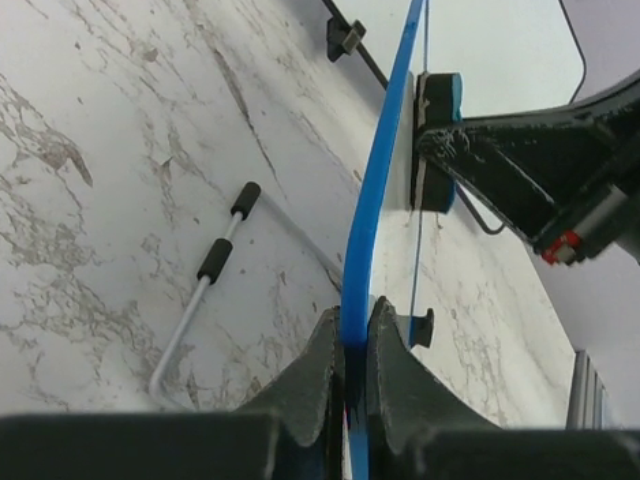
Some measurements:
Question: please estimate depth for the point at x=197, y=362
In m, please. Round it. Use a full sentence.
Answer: The point at x=197, y=362 is at a depth of 0.26 metres.

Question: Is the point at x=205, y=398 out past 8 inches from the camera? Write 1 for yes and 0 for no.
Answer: 1

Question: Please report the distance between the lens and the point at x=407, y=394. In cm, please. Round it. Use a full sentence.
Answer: From the viewpoint of this photo, the point at x=407, y=394 is 8 centimetres away.

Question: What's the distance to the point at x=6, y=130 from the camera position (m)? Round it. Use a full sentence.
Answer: Relative to the camera, the point at x=6, y=130 sits at a depth of 0.23 metres.

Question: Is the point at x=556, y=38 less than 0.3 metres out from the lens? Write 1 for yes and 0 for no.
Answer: 0

